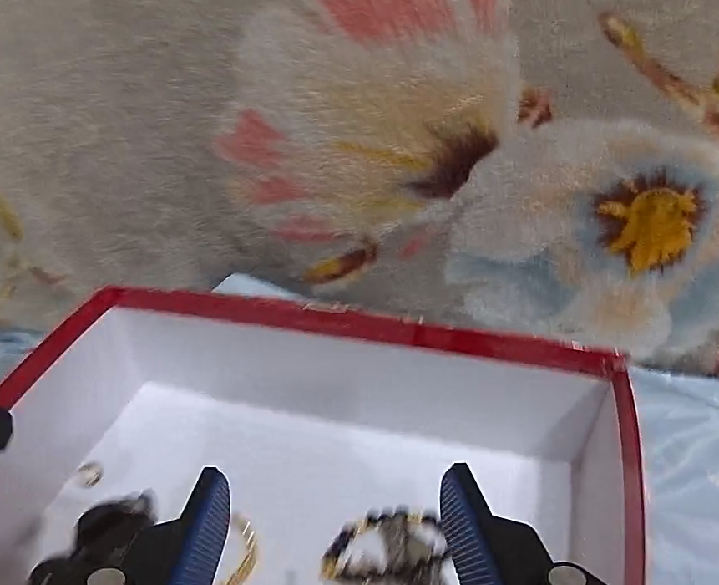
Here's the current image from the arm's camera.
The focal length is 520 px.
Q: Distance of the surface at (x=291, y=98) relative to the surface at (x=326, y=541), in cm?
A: I get 24.2 centimetres.
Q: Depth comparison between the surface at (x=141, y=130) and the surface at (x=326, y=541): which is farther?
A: the surface at (x=141, y=130)
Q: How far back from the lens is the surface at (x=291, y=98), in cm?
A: The surface at (x=291, y=98) sits about 27.2 centimetres away.
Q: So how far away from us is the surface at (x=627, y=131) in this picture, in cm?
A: Approximately 24.1 centimetres.
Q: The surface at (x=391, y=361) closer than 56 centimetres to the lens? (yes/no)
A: Yes
